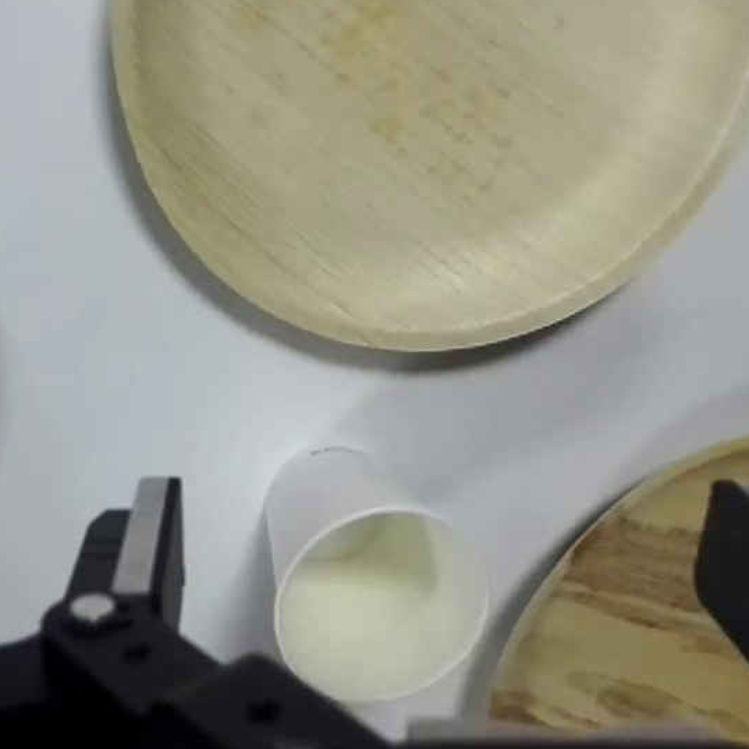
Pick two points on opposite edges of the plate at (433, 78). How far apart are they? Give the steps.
True size ≈ 23.3 cm
Opposite edges: (127, 122), (741, 122)
Size in the image = 741 - 127 = 614 px
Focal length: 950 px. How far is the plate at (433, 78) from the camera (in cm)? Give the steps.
Depth = focal length × true size / size in the image = 950 × 23.3 / 614 = 36.1 cm
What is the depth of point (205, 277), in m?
0.38
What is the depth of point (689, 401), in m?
0.43
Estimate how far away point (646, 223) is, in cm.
37.2
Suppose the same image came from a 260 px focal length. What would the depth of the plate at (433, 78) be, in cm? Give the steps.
Depth = focal length × true size / size in the image = 260 × 23.3 / 614 = 9.9 cm
